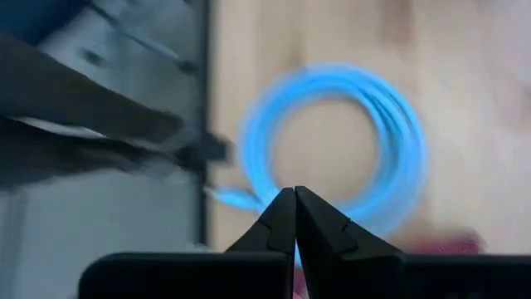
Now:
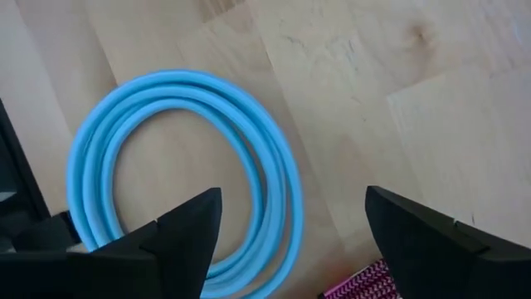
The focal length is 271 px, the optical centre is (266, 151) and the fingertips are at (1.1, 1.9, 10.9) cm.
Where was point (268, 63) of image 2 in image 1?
[417, 88]
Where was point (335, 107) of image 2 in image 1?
[458, 129]
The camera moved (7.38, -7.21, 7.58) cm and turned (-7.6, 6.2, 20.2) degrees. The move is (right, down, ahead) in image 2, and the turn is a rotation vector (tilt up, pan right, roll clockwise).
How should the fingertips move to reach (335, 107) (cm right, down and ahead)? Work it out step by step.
In image 1: (458, 129)
Lens distortion: small
With the camera's turn undone = (458, 129) rotated by (7.6, -6.2, -20.2) degrees = (399, 37)
Shift in y = 37 − 107 = -70 px
Pixels from centre = 37 − 151 = -114 px
Depth = (focal length × move down − pixels from centre × move ahead) ÷ shift = (271 × (-7.21) − (-114) × 7.58) ÷ (-70) = (-1953.91 − (-864.12)) ÷ (-70) = -1089.79 ÷ (-70) = 15.6 cm
Right of the camera = (x − centre x) × depth ÷ focal length = (335 − 266) × 15.6 ÷ 271 = 4.0 cm
Down from the camera = (y − centre y) × depth ÷ focal length = (107 − 151) × 15.6 ÷ 271 = -2.5 cm
From the fingertips = (right, down, depth) − fingertips = (4.0, -2.5, 15.6) − (1.1, 1.9, 10.9) = (2.9, -4.4, 4.7) cm
Between the fingers? no
